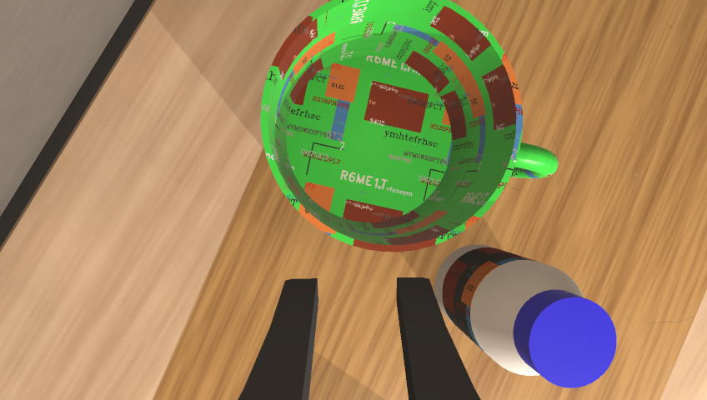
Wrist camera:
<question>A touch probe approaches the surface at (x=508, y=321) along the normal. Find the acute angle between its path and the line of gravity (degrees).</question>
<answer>65°.</answer>
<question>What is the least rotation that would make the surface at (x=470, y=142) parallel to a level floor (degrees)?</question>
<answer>87°.</answer>
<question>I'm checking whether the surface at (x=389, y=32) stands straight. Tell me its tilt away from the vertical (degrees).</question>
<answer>3°.</answer>
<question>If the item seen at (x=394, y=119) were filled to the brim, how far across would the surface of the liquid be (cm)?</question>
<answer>9.0 cm.</answer>
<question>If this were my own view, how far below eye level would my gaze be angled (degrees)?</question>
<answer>85°.</answer>
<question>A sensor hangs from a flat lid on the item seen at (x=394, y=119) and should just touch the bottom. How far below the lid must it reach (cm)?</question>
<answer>7.2 cm.</answer>
